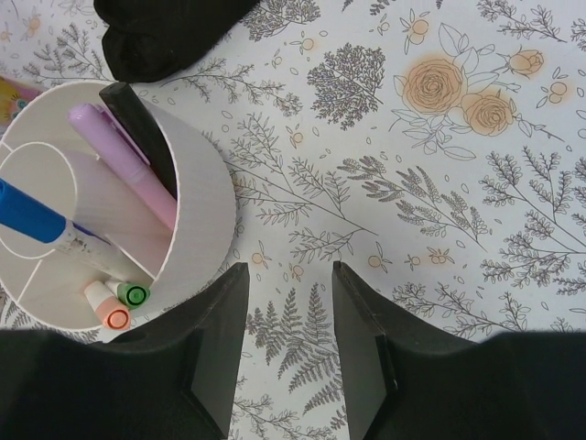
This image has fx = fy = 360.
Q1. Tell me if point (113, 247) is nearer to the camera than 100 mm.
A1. No

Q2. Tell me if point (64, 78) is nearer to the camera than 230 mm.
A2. No

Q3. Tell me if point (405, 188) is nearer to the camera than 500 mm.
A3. Yes

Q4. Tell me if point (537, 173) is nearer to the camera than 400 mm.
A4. Yes

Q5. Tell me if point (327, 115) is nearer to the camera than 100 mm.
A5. No

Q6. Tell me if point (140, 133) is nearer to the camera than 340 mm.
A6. Yes

